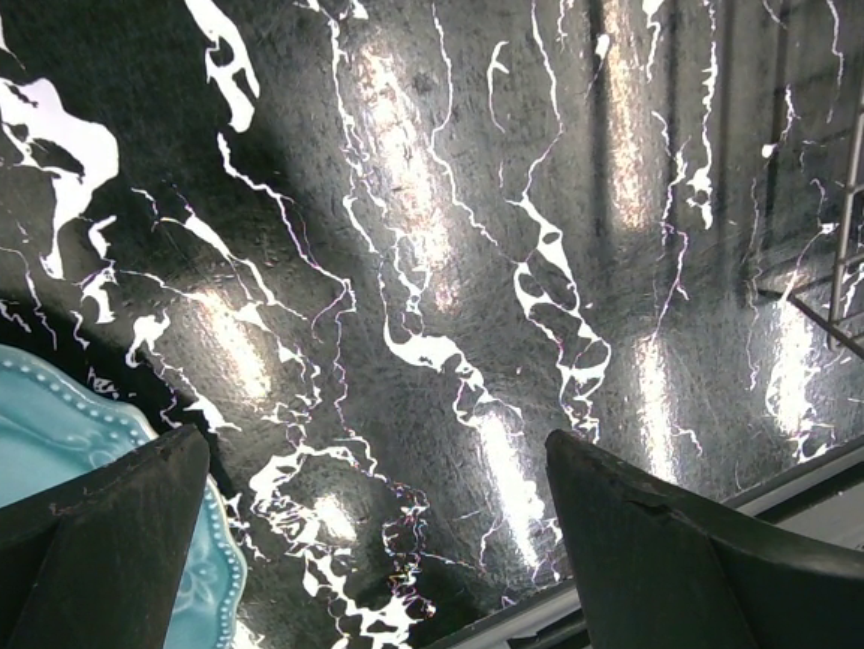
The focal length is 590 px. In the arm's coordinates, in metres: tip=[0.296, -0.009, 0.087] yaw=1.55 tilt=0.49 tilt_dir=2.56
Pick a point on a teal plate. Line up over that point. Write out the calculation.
Teal plate: at (0, 427)
Going straight down, the gripper lands at: (325, 328)
Gap right in the picture ≈ -0.110 m
Gap up in the picture ≈ -0.019 m
Picture right, in the arm's axes = (cos(yaw), sin(yaw)) = (cos(1.55), sin(1.55)) = (0.021, 1.000)
Picture up, in the arm's axes = (-sin(yaw), cos(yaw)) = (-1.000, 0.021)
Move = gap right × picture right + gap up × picture up = -0.110 × (0.021, 1.000) + (-0.019) × (-1.000, 0.021) = (0.017, -0.110) m
Goal = tip + move = (0.296, -0.009) + (0.017, -0.110) = (0.313, -0.119) m
Length of the move = √(0.017² + (-0.110)²) = 0.111 m
Lined up before moving (within 0.02 m)? 0.111 ≥ 0.02, so no
